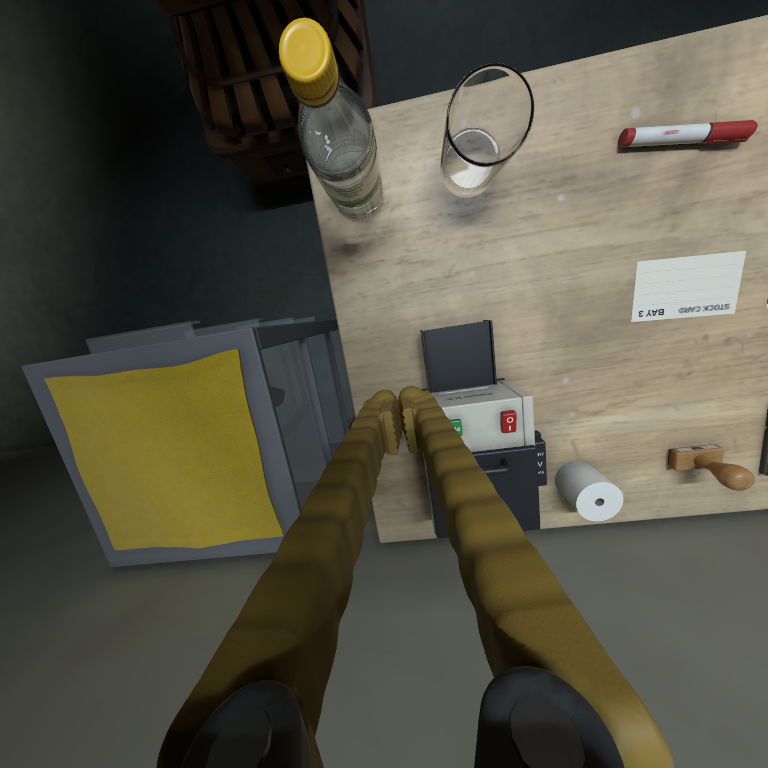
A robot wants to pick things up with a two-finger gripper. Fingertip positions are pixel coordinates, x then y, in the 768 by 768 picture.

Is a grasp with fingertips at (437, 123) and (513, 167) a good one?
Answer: Yes

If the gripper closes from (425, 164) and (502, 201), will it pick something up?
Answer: No

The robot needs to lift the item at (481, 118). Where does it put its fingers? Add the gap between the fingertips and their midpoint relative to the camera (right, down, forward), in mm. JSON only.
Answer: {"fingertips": [[435, 147], [501, 180]], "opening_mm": 90, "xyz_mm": [103, -269, 357]}

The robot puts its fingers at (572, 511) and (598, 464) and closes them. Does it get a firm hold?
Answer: Yes

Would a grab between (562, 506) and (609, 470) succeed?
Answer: Yes

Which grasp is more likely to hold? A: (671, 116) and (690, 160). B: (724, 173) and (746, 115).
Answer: A

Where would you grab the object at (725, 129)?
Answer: [[676, 156], [683, 120]]

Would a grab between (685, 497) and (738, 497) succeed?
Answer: No

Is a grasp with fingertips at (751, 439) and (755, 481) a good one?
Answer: No

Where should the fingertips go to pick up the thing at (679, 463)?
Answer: [[714, 491], [731, 446]]

